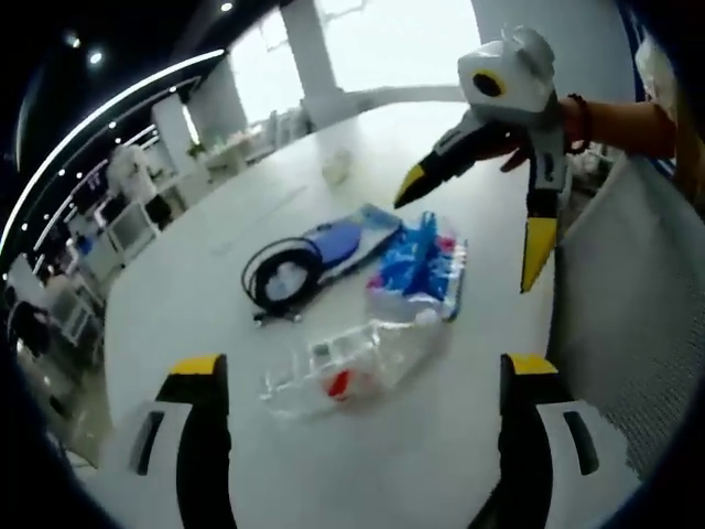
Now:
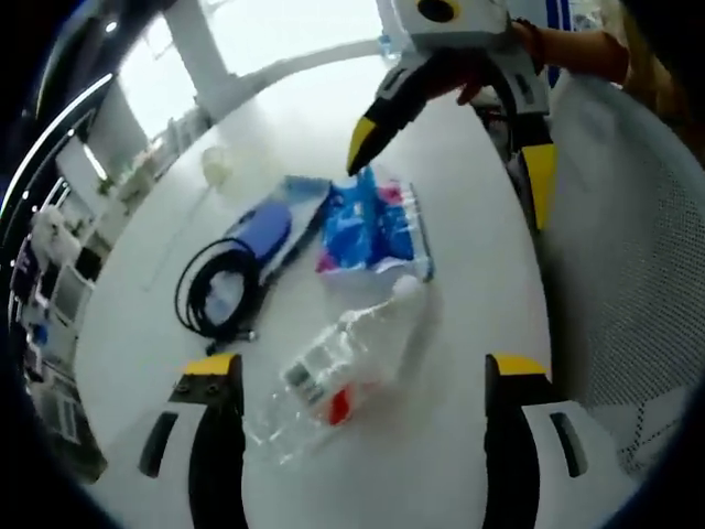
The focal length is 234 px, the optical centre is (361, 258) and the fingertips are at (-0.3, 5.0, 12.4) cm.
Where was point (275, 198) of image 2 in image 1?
[353, 220]
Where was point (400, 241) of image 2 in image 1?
[438, 284]
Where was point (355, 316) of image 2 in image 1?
[379, 325]
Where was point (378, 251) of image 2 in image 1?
[416, 286]
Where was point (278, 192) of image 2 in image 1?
[357, 215]
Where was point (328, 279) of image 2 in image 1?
[372, 294]
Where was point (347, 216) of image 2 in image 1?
[404, 252]
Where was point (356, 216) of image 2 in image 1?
[411, 254]
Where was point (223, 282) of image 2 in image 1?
[288, 270]
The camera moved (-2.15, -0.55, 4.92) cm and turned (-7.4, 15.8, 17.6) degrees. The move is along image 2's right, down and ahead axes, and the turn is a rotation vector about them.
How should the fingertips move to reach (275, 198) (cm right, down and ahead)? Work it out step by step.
Match in image 1: (353, 220)
Lens distortion: small
With the camera's turn undone = (353, 220) rotated by (7.4, -15.8, -17.6) degrees = (268, 200)
Shift in x = 268 - 275 = -7 px, too small to triangulate
Depth by eye ≈ 30.9 cm
Right of the camera ≈ -12.1 cm
Down from the camera ≈ -8.4 cm
Offset = (right, down, depth) - fingertips = (-12.1, -8.4, 30.9) - (-0.3, 5.0, 12.4) = (-11.8, -13.4, 18.5) cm
Between the fingers? no
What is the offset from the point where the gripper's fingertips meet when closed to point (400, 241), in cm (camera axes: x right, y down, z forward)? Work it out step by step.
Match in image 1: (438, 284)
Lens distortion: too large to triangulate
Depth by eye ≈ 22.0 cm
Right of the camera = (x - centre x) * depth / focal length = (400 - 361) * 22.0 / 234 = 3.7 cm
Down from the camera = (y - centre y) * depth / focal length = (241 - 258) * 22.0 / 234 = -1.6 cm
Offset = (right, down, depth) - fingertips = (3.7, -1.6, 22.0) - (-0.3, 5.0, 12.4) = (4.0, -6.6, 9.6) cm
Between the fingers? no
